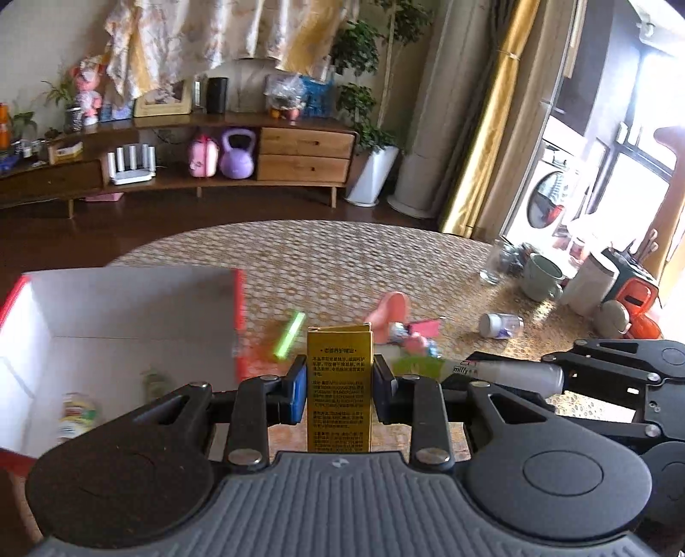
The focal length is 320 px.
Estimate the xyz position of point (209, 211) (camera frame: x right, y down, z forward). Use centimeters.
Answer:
(-70.1, -39.5, 160.1)

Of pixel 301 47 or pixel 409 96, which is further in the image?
pixel 409 96

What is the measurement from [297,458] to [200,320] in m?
0.323

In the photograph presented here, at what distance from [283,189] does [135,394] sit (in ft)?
5.943

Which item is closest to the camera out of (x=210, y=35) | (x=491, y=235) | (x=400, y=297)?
(x=400, y=297)

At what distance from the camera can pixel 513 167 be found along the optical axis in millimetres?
1617

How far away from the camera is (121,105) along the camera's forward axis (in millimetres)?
1239

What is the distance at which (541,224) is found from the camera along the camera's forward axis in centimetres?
207.8

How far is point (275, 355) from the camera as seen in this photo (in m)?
0.359

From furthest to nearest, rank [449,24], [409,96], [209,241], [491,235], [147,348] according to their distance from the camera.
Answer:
[491,235] → [409,96] → [449,24] → [209,241] → [147,348]

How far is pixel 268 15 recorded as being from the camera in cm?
119.0

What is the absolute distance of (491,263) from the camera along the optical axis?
597mm

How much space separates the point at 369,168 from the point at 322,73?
24.47 inches

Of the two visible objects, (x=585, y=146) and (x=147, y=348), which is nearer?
(x=147, y=348)

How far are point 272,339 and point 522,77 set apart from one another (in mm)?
1899

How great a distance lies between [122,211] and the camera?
145.7 centimetres

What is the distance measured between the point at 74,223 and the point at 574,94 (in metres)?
3.232

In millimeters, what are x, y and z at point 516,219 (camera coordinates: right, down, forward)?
(1159, -426, 1843)

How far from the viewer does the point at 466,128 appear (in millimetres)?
1562

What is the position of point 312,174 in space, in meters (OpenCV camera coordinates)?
(-0.146, -0.599, 1.675)

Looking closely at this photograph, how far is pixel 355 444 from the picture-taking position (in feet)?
0.392

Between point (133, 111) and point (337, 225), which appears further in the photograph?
point (133, 111)

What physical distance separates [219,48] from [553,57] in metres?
1.814
